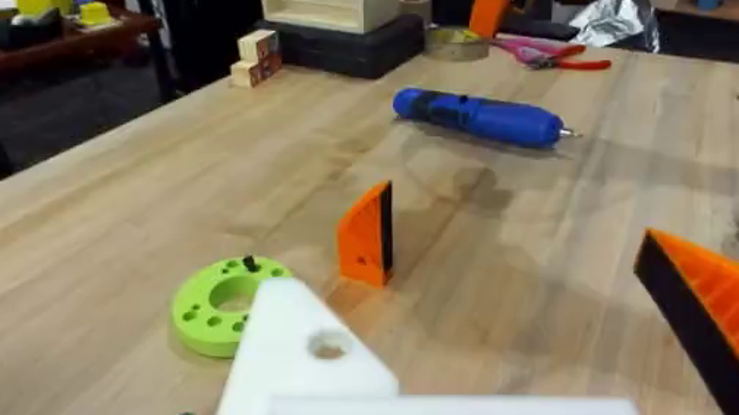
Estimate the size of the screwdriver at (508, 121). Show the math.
True span ~ 21.8 cm
Edge pixels: (395, 97), (574, 136)
Span in the image = sqrt((574 - 395)**2 + (136 - 97)**2) = 183 px
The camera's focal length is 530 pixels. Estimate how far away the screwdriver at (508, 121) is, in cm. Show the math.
Distance from the camera = focal length * true span / span in the image = 530 * 21.8 / 183 = 63.1 cm
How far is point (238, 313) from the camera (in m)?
0.37
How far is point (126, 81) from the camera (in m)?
2.95
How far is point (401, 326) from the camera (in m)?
0.39
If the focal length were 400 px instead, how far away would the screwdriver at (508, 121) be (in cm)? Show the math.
Distance from the camera = focal length * true span / span in the image = 400 * 21.8 / 183 = 47.7 cm
